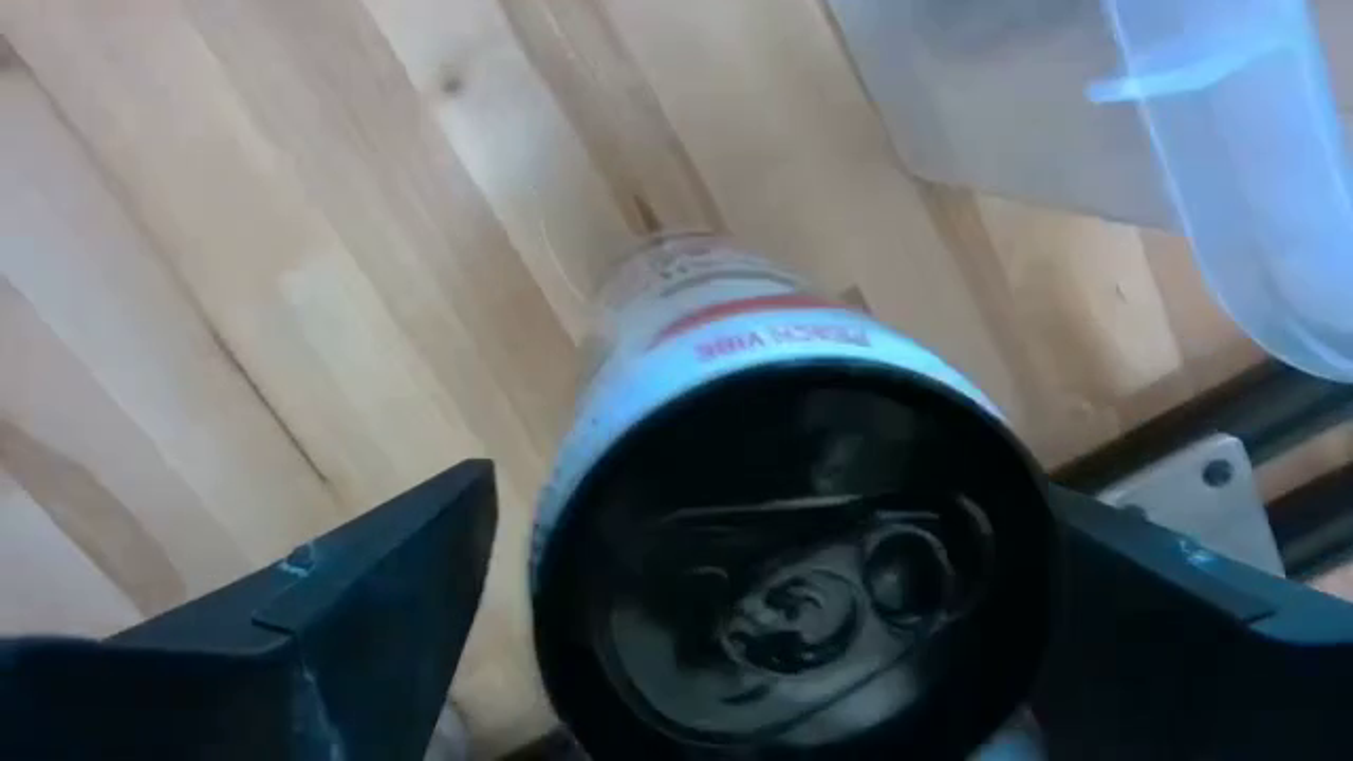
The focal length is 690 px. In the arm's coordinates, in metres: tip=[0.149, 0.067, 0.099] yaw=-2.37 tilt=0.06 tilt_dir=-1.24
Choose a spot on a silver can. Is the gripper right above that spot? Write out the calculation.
Silver can: pixel (793, 497)
Spot straight below the gripper: (739, 494)
Gap right in the picture ≈ 0.003 m
Gap up in the picture ≈ 0.013 m
Picture right, in the arm's axes = (cos(yaw), sin(yaw)) = (cos(-2.37), sin(-2.37)) = (-0.717, -0.697)
Picture up, in the arm's axes = (-sin(yaw), cos(yaw)) = (0.697, -0.717)
Move = gap right × picture right + gap up × picture up = 0.003 × (-0.717, -0.697) + 0.013 × (0.697, -0.717) = (0.007, -0.011) m
New position = tip + move = (0.149, 0.067) + (0.007, -0.011) = (0.156, 0.056) m
Distance to move = √(0.007² + (-0.011)²) = 0.013 m
Lined up (within 0.02 m)? 0.013 < 0.02, so yes
